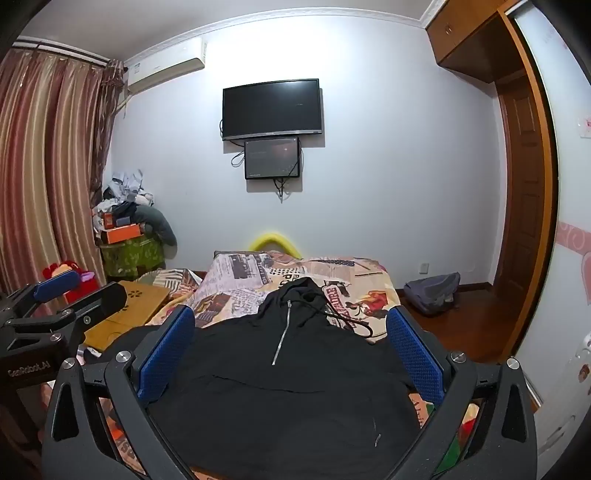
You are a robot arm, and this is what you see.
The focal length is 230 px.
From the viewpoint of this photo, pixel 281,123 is 1.41 metres away.
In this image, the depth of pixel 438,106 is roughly 1.26 metres.
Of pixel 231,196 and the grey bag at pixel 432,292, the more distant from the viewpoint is pixel 231,196.
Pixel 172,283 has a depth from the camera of 1.14 metres.
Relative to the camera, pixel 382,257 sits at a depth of 1.65 metres.
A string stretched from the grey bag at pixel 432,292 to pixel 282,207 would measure 1.26 metres.
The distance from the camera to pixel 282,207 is 1.64 metres.
